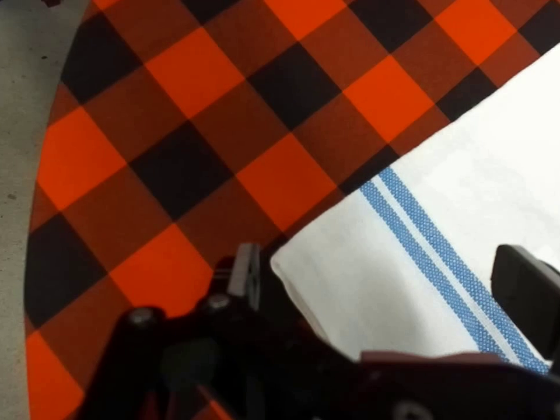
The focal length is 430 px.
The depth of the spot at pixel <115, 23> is 24 cm.
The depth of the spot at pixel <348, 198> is 23 cm.
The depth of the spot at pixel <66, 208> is 22 cm.
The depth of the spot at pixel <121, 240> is 22 cm.
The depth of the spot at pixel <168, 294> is 22 cm.
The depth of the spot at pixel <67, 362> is 21 cm.
